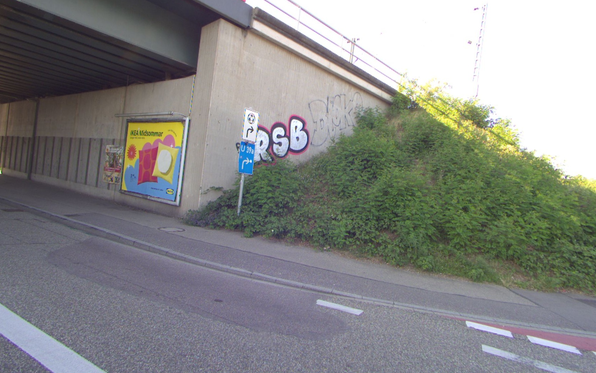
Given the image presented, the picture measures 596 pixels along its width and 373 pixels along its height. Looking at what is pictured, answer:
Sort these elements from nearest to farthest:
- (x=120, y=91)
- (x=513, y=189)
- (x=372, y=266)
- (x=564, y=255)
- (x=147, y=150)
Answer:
(x=372, y=266) → (x=564, y=255) → (x=513, y=189) → (x=147, y=150) → (x=120, y=91)

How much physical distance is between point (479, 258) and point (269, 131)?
757cm

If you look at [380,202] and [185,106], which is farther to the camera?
[185,106]

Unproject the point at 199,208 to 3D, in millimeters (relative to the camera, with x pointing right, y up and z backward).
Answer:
(-3007, -635, -10429)

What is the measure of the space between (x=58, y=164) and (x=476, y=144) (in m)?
18.8

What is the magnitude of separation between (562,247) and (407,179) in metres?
3.83

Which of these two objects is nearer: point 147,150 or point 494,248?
point 494,248

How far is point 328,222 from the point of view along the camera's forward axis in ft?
28.9

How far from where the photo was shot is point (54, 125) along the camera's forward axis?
58.0 feet

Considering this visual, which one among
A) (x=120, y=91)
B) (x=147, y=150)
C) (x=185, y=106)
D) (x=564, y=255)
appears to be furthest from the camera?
(x=120, y=91)

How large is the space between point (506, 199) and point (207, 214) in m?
8.28

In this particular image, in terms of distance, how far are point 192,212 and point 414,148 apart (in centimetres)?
820

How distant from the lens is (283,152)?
12774mm

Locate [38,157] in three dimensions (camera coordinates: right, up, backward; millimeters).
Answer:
(-14358, 1502, -18732)

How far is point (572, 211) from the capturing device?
9.27 meters

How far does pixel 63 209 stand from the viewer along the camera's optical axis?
10381 millimetres

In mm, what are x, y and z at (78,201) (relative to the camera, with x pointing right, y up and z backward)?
(-8200, -550, -12661)

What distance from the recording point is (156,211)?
38.6 feet

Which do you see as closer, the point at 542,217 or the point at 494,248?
the point at 494,248

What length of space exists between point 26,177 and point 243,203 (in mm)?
16835

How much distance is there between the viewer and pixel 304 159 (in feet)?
44.8

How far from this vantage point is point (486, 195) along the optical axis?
29.4 ft

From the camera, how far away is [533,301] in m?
6.51
